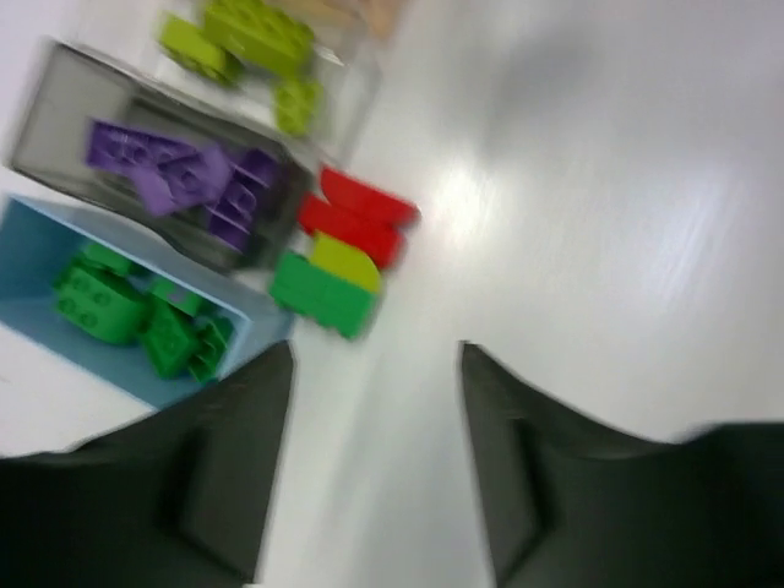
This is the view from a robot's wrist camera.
Give the 3D distance separating the white table at pixel (588, 221) and the blue open-top plastic bin at pixel (250, 332). Round it. The straight-line distance between the white table at pixel (588, 221) and the blue open-top plastic bin at pixel (250, 332) is 21 centimetres.
Need the farther of the white table at pixel (588, 221) and the blue open-top plastic bin at pixel (250, 332) from the camera. Of the white table at pixel (588, 221) and the blue open-top plastic bin at pixel (250, 332), the one sitting further away is the white table.
Guess the length of the dark grey translucent bin at pixel (49, 135). Round it. The real-world length of the dark grey translucent bin at pixel (49, 135) comes to approximately 17 centimetres.
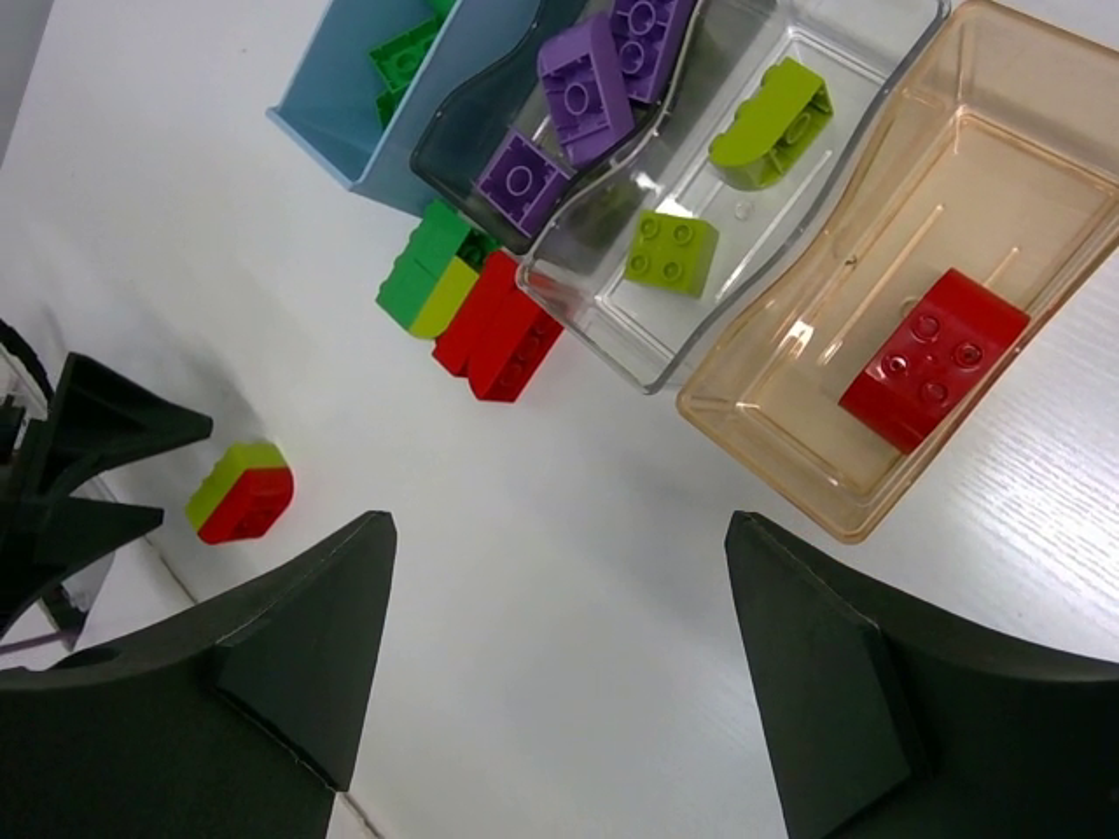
Give the 3D distance separating the loose red brick at pixel (499, 332) and the dark grey bin at pixel (458, 140). Round it. The straight-line distance between the loose red brick at pixel (499, 332) and the dark grey bin at pixel (458, 140) is 9 centimetres.
Need the farther of the dark grey bin at pixel (458, 140) and the single red block at pixel (932, 359) from the camera. Of the dark grey bin at pixel (458, 140) and the single red block at pixel (932, 359), the one sitting further away is the dark grey bin.
Guess the length of the single red block at pixel (932, 359). Round it. The real-world length of the single red block at pixel (932, 359) comes to approximately 6 centimetres.
